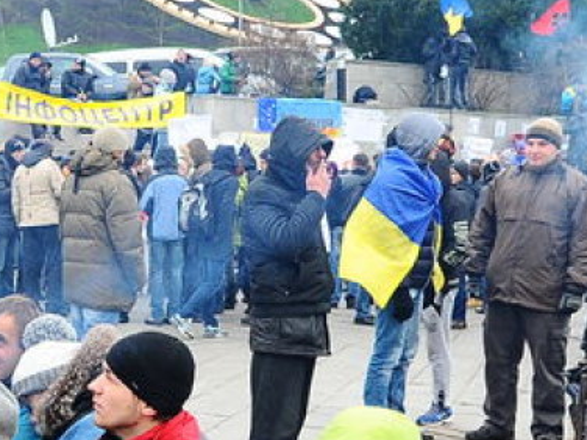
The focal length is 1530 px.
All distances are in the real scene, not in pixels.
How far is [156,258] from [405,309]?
6.10 meters

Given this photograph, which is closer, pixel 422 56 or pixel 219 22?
pixel 422 56

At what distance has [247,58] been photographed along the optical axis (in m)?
34.1

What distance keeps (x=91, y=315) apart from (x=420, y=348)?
3247mm

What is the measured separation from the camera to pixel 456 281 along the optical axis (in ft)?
36.4

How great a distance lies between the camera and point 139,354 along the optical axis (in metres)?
4.46

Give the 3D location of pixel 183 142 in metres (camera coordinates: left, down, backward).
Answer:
(1.47, -1.03, -20.42)

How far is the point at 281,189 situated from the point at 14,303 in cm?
167

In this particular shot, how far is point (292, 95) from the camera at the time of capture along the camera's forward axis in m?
32.4

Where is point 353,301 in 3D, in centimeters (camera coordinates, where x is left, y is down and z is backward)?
(-67, 91, -1717)

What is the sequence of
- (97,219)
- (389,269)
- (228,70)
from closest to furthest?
(389,269) → (97,219) → (228,70)

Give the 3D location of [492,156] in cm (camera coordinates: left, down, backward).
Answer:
(-321, -102, -2511)

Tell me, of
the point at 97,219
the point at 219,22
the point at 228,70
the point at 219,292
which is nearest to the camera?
the point at 97,219

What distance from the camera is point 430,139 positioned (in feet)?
28.9

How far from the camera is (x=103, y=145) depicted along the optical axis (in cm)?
1265

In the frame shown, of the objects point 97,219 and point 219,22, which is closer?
point 97,219

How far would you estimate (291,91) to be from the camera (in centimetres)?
3302

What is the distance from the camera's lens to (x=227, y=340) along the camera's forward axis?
14.2 meters

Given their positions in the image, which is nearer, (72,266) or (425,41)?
(72,266)

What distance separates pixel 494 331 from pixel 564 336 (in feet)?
1.33

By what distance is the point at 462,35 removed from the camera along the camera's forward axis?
102ft

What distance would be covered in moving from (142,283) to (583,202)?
5010 mm

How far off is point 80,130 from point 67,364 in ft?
73.4
